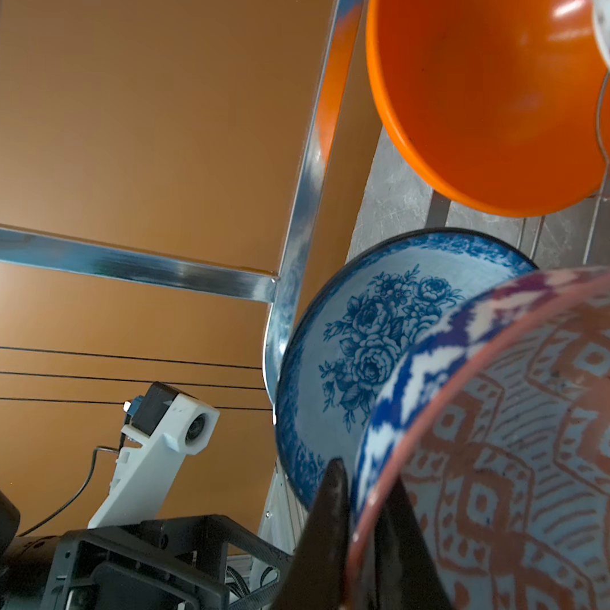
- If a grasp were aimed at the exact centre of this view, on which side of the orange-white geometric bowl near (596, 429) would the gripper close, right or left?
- Left.
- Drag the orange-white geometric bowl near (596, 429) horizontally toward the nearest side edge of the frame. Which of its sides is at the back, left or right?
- Left.
